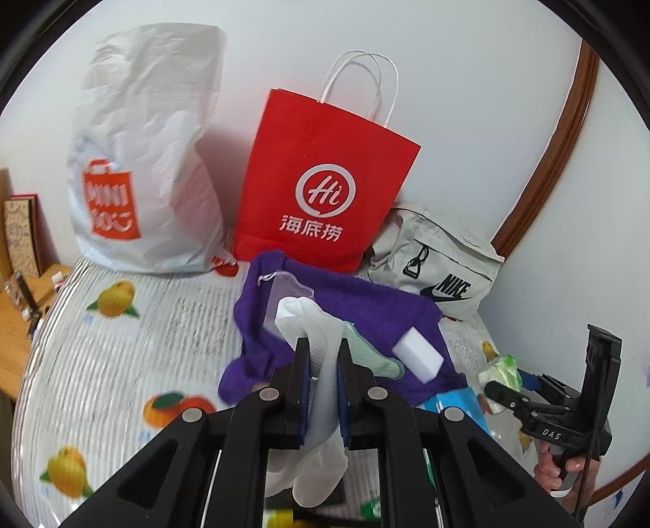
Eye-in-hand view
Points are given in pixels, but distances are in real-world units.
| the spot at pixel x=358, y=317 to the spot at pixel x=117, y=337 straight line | 36 cm |
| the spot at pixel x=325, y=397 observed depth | 11 cm |
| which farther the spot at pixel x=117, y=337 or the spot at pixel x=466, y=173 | The spot at pixel x=466, y=173 |
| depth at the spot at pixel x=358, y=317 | 40 cm |
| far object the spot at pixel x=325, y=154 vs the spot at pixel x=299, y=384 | The spot at pixel x=325, y=154 |
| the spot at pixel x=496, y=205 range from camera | 55 cm |
